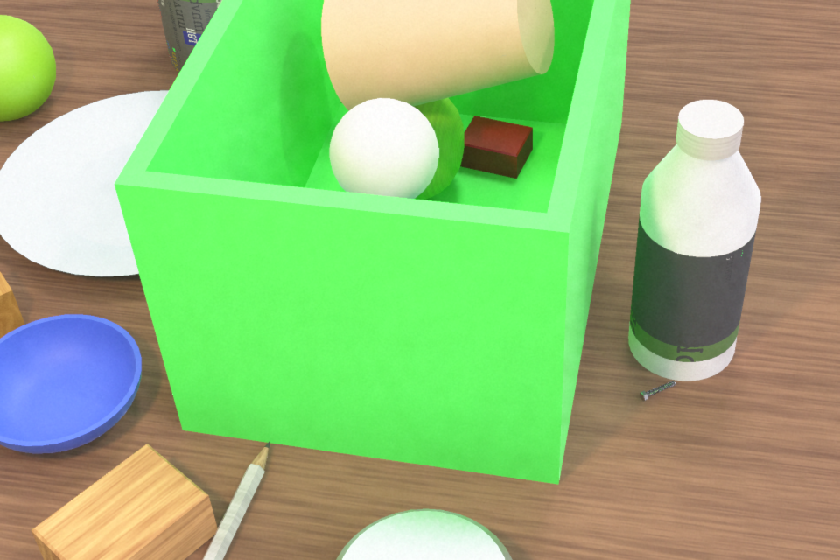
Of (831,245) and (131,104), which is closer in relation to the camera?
(831,245)

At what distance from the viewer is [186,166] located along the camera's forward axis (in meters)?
0.621

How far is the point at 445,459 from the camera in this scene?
655 millimetres

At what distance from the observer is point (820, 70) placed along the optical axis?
0.887 meters

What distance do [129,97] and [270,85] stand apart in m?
0.185

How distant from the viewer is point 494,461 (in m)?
0.647

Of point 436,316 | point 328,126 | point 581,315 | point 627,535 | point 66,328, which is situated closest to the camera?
point 436,316

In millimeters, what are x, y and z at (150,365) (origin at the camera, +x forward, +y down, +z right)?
(721, 47, -150)

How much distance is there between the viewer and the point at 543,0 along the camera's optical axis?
0.705 m

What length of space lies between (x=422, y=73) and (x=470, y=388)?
0.183 metres

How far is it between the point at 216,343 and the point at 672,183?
233 mm

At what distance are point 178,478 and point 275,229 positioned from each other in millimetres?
140

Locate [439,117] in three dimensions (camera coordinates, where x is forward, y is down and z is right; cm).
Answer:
(76.1, -9.5, 1.2)

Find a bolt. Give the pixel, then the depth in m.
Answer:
[655, 390], 0.685 m

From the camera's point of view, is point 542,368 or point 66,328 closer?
point 542,368

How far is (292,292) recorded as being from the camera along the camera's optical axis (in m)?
0.592

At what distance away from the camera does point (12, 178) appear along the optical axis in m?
0.822

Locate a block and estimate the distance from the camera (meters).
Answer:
(496, 146), 0.809 meters

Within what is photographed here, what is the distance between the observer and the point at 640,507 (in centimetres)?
63.6
